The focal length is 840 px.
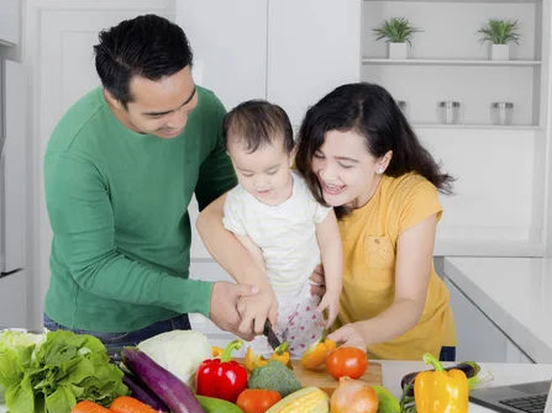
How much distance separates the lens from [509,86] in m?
5.04

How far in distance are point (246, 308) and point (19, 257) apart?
335cm

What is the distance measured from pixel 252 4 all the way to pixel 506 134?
1733mm

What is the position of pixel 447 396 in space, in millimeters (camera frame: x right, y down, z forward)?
(265, 294, 1298)

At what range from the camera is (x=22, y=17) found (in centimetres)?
501

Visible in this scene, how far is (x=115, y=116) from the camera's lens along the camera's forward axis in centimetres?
193

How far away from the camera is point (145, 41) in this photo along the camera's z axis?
172cm

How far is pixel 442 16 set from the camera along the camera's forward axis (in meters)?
5.02

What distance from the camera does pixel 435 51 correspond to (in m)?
5.04

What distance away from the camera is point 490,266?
355cm

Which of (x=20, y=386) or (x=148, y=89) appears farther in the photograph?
(x=148, y=89)

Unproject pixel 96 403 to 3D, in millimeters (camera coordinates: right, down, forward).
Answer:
(-277, 306, 1312)

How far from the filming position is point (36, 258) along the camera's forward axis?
513 centimetres

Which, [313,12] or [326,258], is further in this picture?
[313,12]

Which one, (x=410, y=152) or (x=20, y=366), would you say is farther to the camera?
(x=410, y=152)

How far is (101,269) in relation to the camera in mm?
1886

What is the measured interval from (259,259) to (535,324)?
834 mm

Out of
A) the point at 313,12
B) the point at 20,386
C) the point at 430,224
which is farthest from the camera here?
the point at 313,12

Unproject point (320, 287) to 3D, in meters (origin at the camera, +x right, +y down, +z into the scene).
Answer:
(0.12, 0.21, 2.19)

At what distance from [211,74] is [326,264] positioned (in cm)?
270

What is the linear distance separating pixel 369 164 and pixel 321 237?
224mm

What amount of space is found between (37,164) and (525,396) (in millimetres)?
4116

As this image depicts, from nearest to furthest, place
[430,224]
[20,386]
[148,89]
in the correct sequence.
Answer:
[20,386] < [148,89] < [430,224]
